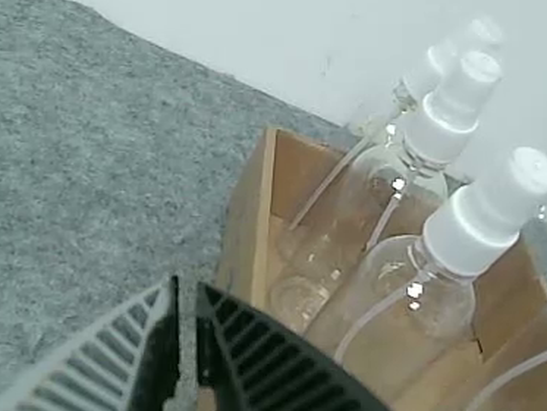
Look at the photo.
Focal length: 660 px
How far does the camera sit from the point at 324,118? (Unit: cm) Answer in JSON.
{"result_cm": 59.0}
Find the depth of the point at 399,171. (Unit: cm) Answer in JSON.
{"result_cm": 30.7}
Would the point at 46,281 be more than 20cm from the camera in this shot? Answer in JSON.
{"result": true}
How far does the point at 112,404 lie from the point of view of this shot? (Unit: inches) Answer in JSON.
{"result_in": 3.7}
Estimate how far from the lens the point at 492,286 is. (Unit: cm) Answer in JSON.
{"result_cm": 39.9}
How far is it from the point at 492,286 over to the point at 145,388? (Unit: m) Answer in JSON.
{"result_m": 0.335}
